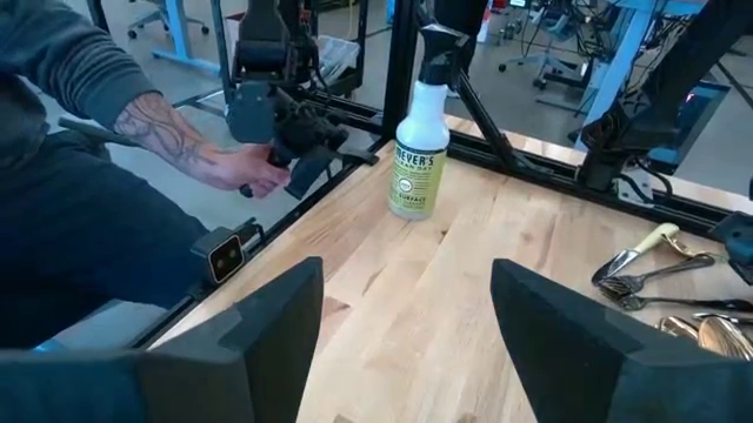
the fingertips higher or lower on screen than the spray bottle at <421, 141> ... lower
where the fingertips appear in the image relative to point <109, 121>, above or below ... below
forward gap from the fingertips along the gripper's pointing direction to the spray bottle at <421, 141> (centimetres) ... 37.4
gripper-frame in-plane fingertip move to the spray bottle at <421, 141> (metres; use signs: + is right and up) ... (+0.047, -0.033)
